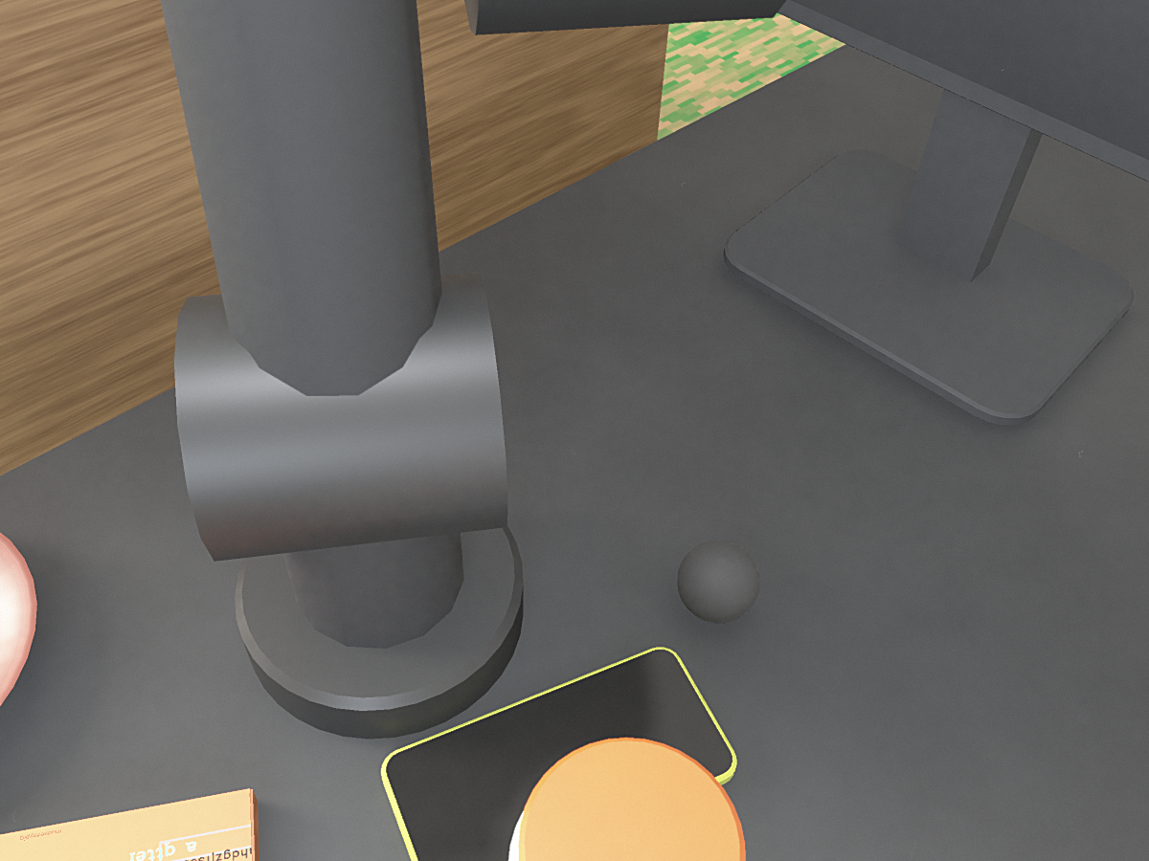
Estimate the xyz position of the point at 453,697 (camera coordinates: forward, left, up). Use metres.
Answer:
(0.496, 0.053, -0.118)

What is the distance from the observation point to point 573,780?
35.3cm

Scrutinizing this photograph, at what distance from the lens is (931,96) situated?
33.94 inches

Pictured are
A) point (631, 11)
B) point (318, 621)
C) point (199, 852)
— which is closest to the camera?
point (631, 11)

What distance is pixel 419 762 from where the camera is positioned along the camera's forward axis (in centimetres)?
49.0

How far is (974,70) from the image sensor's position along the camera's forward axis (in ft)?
2.014

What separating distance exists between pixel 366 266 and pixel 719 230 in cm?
42.4

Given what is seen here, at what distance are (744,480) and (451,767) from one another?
0.223 meters

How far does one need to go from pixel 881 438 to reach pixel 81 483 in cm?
43.4

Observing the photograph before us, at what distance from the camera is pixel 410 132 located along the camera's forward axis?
0.359 meters

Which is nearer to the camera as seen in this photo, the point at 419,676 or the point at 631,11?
the point at 631,11

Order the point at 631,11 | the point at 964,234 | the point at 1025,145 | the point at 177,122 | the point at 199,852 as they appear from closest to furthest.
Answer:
the point at 631,11
the point at 199,852
the point at 1025,145
the point at 964,234
the point at 177,122

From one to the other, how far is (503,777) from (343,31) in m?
0.313

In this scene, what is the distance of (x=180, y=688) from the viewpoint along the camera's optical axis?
0.518 m

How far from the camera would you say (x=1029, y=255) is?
2.380 ft

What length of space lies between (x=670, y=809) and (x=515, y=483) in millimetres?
277

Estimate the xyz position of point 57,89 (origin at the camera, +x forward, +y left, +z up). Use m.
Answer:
(0.759, 0.348, 0.230)

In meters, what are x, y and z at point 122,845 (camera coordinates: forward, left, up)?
(0.458, 0.184, -0.169)

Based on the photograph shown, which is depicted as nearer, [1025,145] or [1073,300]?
[1025,145]

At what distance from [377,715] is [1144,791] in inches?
13.41

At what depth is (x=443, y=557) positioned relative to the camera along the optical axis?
475mm

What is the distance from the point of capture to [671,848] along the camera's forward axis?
340 mm
